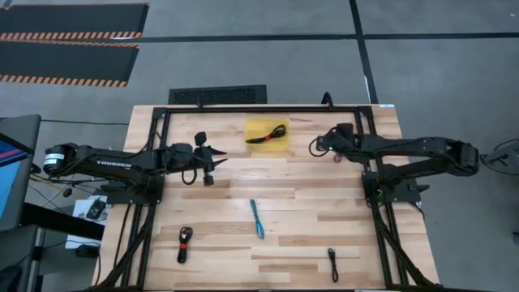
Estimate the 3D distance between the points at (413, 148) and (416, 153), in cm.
2.0
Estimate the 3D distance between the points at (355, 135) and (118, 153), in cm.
72.6
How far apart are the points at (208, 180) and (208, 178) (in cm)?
0.8
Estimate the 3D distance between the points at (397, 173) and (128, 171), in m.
0.909
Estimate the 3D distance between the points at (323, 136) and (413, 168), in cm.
30.4
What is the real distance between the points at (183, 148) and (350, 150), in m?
0.515
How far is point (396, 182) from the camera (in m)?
0.887
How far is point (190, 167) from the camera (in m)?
0.844
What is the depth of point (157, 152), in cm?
81.3
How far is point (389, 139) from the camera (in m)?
0.761
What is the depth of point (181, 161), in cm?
77.3
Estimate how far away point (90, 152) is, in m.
0.711
